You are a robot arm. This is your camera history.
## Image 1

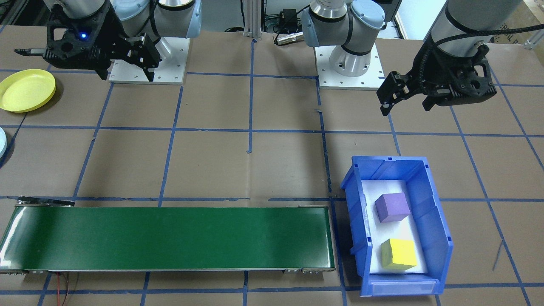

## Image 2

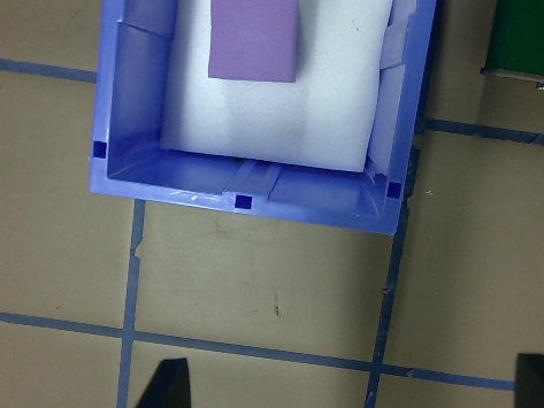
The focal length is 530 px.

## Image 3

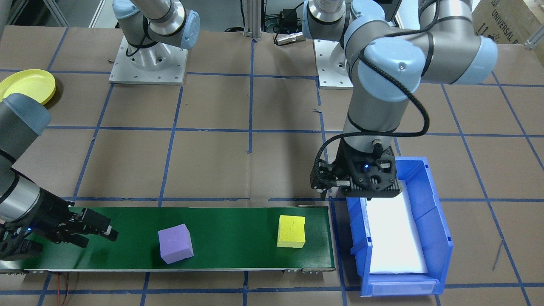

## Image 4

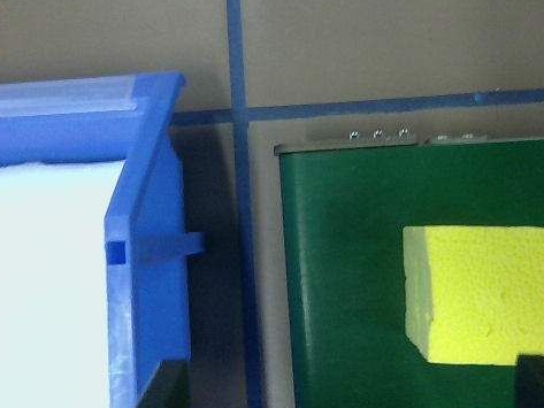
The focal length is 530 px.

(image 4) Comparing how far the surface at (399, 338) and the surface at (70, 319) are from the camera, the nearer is the surface at (399, 338).
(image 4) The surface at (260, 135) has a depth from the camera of 37 centimetres.
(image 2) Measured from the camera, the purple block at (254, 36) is 36 centimetres away.
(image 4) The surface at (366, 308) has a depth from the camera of 29 centimetres.
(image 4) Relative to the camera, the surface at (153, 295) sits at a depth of 27 centimetres.
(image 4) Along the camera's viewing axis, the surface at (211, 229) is 37 centimetres out.
